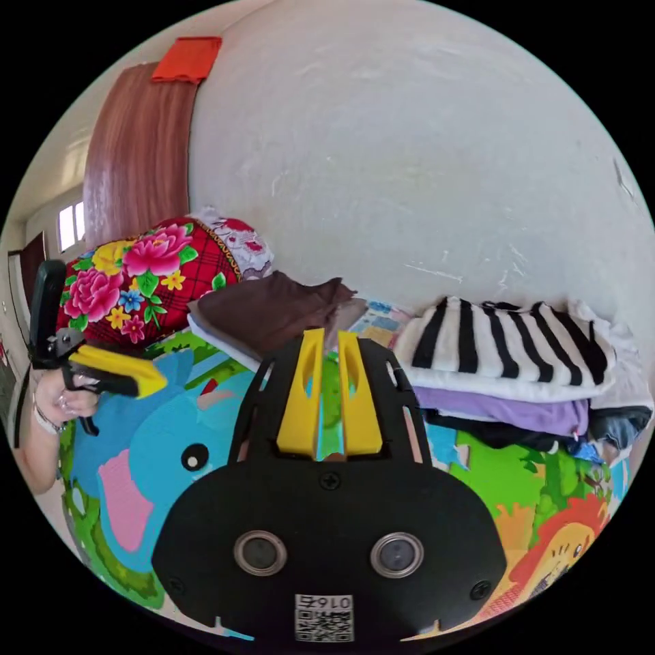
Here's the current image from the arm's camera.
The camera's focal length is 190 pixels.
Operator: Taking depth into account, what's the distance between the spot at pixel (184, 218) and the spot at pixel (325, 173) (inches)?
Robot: roughly 23.0 in
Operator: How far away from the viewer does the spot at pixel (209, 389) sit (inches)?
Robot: roughly 12.1 in
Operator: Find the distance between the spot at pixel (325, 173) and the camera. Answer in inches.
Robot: roughly 18.6 in
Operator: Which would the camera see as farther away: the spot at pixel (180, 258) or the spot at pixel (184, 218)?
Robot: the spot at pixel (184, 218)
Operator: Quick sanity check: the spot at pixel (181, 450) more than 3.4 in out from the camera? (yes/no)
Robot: yes
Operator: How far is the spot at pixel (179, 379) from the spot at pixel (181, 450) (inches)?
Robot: roughly 6.6 in
